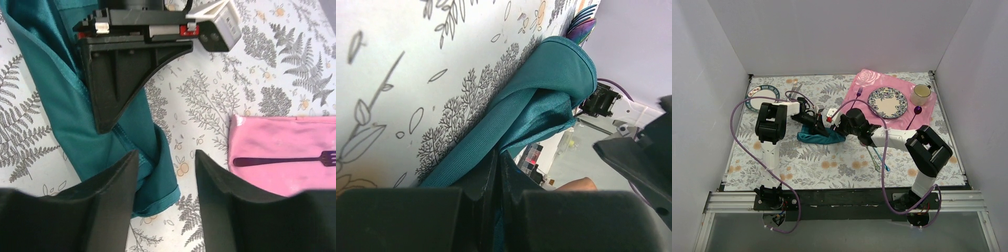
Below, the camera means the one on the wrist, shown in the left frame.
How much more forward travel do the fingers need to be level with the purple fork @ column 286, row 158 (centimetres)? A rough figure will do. Roughly 7 cm ahead of the tips.
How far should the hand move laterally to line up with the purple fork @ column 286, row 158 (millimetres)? 163 mm to the right.
